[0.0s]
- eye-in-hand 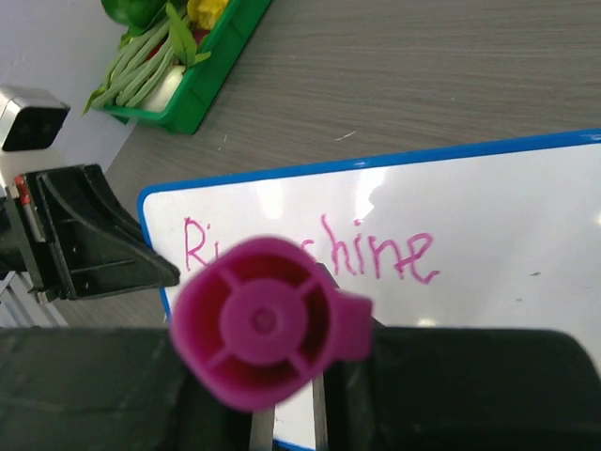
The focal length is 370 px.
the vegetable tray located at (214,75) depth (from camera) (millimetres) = 536
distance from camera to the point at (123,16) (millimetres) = 522
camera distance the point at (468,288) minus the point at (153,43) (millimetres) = -344
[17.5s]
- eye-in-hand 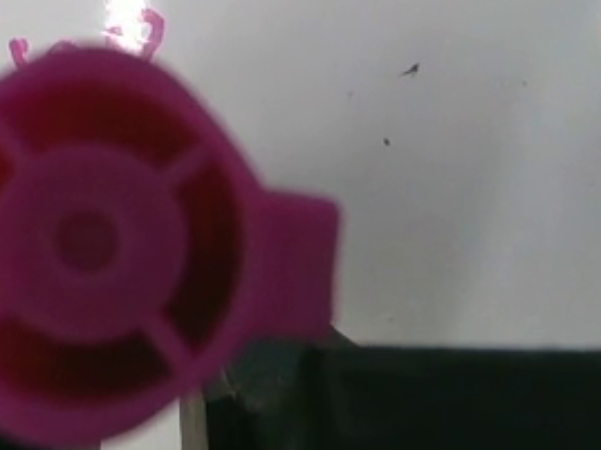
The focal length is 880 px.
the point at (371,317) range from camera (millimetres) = 186
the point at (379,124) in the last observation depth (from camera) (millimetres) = 167
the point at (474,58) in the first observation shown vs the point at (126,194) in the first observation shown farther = point at (126,194) in the first observation shown
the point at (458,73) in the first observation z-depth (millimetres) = 364
